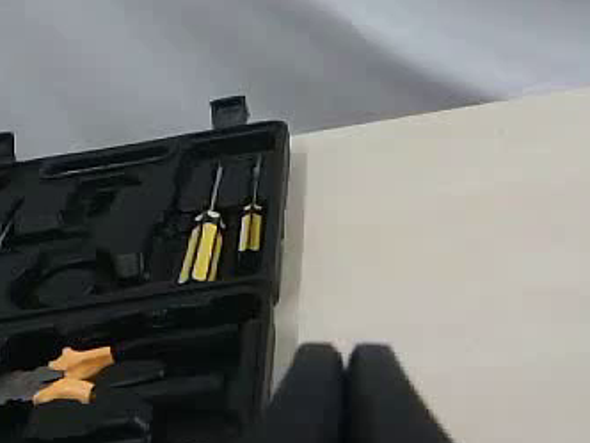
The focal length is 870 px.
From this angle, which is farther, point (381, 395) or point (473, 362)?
point (473, 362)

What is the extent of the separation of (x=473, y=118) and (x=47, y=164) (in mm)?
338

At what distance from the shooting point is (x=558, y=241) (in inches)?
20.03

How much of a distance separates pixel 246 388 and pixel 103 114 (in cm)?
63.5

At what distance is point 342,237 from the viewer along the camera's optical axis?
1.848ft

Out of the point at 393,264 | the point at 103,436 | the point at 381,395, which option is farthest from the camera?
the point at 393,264

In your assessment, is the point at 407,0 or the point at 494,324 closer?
the point at 494,324

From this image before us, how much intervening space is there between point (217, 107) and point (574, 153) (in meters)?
0.29

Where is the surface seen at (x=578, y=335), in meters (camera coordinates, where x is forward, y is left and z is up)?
(0.436, -0.141, -0.057)

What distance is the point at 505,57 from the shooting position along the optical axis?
2.968 feet

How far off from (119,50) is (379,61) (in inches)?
11.08

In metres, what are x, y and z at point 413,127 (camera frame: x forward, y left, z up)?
(0.685, -0.093, 0.074)

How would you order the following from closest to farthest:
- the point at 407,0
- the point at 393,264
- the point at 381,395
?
the point at 381,395 → the point at 393,264 → the point at 407,0

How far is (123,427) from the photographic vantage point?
0.41 meters

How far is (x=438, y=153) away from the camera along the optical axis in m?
0.64

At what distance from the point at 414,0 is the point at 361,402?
83.8cm

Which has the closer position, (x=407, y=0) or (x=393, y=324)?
(x=393, y=324)

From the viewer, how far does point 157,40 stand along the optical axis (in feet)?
3.10

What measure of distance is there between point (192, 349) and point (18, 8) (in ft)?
1.96

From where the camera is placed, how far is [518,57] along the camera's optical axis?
903mm

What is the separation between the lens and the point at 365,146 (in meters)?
0.67

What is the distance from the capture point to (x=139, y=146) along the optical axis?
0.69m

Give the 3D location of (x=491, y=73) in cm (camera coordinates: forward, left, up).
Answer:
(91.3, -20.7, 15.6)
